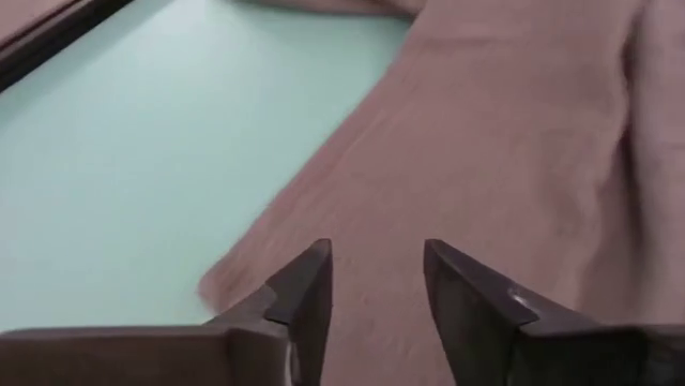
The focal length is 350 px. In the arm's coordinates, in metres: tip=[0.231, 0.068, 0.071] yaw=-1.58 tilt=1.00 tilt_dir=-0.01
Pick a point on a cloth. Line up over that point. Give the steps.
Cloth: pixel (505, 150)
Spot straight below the gripper: (367, 320)
Offset right in the picture: about 0.075 m
Offset up in the picture: about 0.081 m
Picture right, in the arm's axes = (cos(yaw), sin(yaw)) = (cos(-1.58), sin(-1.58)) = (-0.009, -1.000)
Picture up, in the arm's axes = (-sin(yaw), cos(yaw)) = (1.000, -0.009)
Move = offset right * picture right + offset up * picture up = 0.075 * (-0.009, -1.000) + 0.081 * (1.000, -0.009) = (0.080, -0.076) m
Target = tip + move = (0.231, 0.068) + (0.080, -0.076) = (0.311, -0.008) m
Length of the move = sqrt(0.080^2 + (-0.076)^2) = 0.110 m
Already lined up (within 0.02 m)? 0.110 >= 0.02, so no
